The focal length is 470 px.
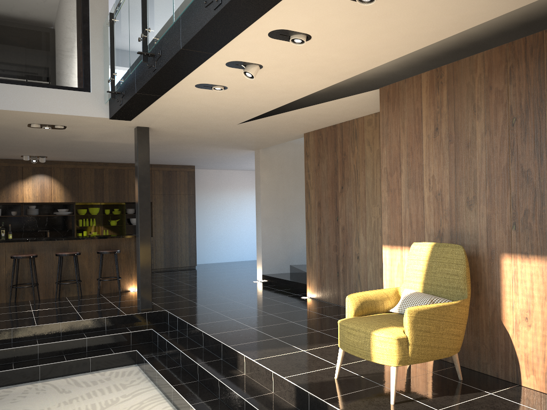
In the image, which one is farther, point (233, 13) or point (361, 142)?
point (361, 142)

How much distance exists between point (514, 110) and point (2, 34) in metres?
28.9

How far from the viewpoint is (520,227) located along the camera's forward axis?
368 cm

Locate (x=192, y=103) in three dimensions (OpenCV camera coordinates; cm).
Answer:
(-95, -127, 558)

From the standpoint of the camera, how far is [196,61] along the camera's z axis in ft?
13.1

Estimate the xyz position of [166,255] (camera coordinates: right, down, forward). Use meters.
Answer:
(-2.72, 1.13, 12.05)

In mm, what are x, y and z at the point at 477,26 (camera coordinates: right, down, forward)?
(1815, -1649, 4218)

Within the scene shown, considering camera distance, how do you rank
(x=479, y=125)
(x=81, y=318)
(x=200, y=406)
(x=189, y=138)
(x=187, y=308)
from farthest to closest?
1. (x=189, y=138)
2. (x=187, y=308)
3. (x=81, y=318)
4. (x=200, y=406)
5. (x=479, y=125)

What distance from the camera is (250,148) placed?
9.39 meters

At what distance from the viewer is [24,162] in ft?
34.5

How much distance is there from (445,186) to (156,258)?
8979 millimetres

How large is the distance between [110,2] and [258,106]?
19.3 feet

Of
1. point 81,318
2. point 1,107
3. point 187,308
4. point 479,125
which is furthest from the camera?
point 187,308

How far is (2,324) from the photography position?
6201mm

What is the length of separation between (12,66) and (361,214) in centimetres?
2382

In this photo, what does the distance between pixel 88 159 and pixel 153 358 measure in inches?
250

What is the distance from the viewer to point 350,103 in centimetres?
571

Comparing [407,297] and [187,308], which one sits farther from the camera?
[187,308]

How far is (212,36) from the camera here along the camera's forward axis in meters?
3.44

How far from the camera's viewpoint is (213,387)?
4601mm

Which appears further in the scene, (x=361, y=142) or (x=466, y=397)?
(x=361, y=142)

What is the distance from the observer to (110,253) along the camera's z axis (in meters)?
8.18

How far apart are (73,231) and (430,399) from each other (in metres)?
10.3
